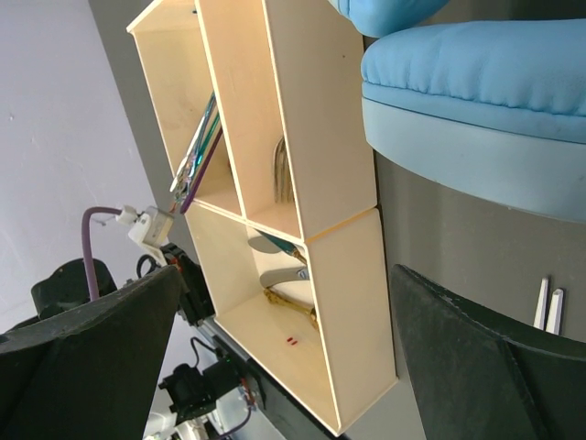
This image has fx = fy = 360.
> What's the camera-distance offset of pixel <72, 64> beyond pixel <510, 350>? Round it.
67 centimetres
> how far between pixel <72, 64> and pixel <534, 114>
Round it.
89 centimetres
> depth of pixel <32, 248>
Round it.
76 centimetres
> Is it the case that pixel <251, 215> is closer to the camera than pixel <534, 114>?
no
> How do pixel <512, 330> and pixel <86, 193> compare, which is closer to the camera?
pixel <512, 330>
